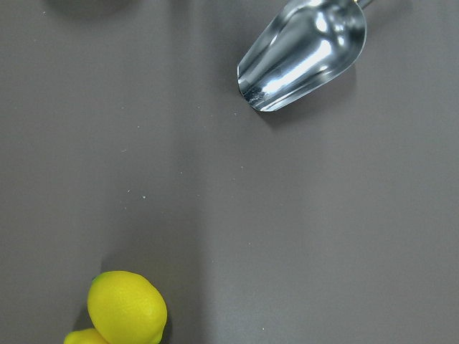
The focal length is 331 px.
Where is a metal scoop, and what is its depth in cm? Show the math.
Location: (301, 53)
Endpoints: (273, 19), (337, 76)
Apparent size = √((337 - 273)² + (76 - 19)²) = 86 px
Real size ≈ 9.3 cm
Distance from the camera = focal length · real size / apparent size = 331 · 9.3 / 86 = 35.8 cm
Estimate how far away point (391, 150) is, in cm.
37.4
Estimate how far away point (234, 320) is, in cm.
36.8
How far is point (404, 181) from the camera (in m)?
0.371
